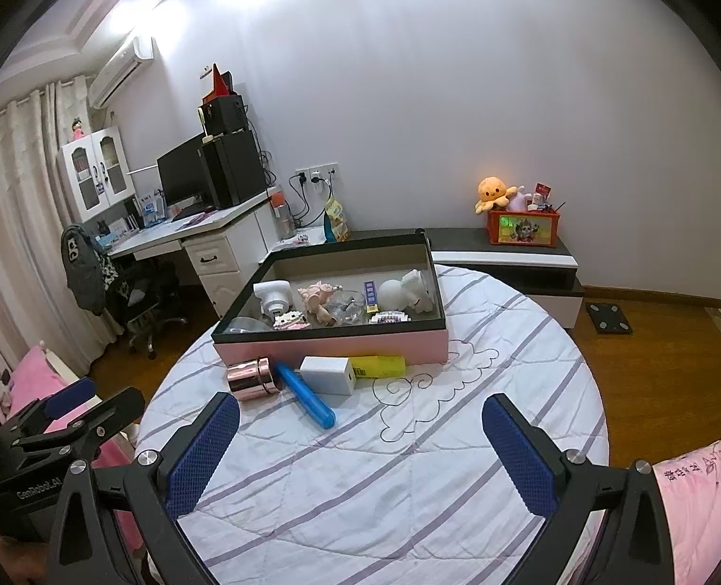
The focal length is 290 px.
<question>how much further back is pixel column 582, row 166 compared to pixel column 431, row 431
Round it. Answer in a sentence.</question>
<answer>It's 78 cm deeper.</answer>
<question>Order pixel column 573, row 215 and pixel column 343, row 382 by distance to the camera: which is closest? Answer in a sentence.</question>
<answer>Pixel column 343, row 382 is closer to the camera.</answer>
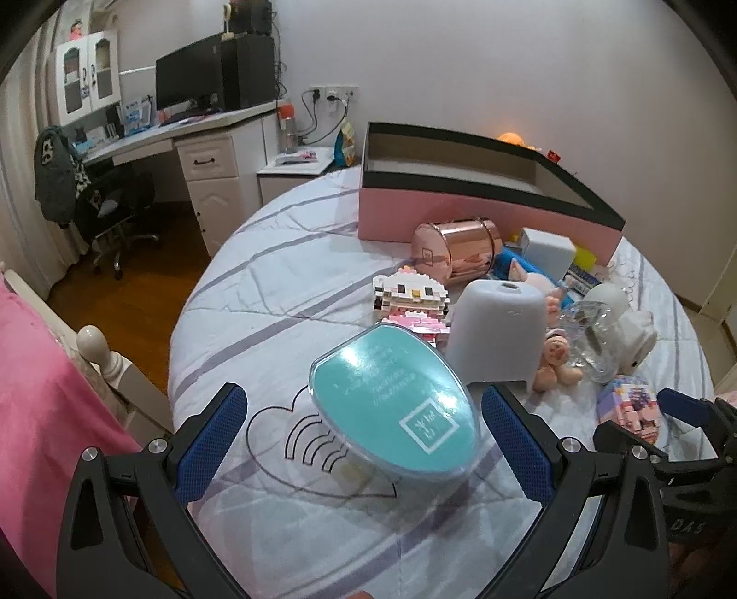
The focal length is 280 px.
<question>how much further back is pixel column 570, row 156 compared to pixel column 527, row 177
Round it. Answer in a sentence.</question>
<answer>It's 66 cm deeper.</answer>
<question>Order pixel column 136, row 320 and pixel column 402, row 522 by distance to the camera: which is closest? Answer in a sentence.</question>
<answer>Pixel column 402, row 522 is closer to the camera.</answer>
